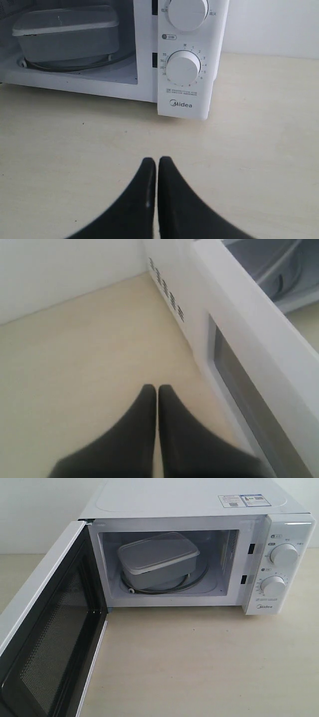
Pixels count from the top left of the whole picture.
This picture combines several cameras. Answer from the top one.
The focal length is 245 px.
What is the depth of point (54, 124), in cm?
41.5
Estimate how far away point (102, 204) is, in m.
0.29
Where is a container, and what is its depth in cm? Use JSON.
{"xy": [64, 32], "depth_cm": 43.6}
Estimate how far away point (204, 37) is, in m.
0.31
